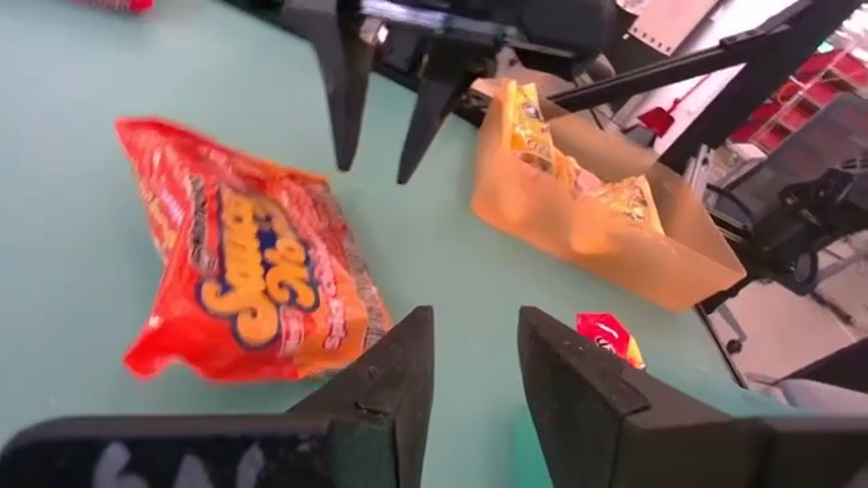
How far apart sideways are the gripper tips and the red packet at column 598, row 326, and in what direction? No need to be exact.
6 centimetres right
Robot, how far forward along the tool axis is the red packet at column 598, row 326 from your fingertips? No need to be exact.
~8 centimetres
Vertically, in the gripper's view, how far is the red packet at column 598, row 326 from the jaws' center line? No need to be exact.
5 centimetres down
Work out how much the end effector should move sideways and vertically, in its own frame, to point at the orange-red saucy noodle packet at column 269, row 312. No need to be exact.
8 centimetres left; 3 centimetres down
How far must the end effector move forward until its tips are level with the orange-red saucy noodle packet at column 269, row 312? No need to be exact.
~6 centimetres
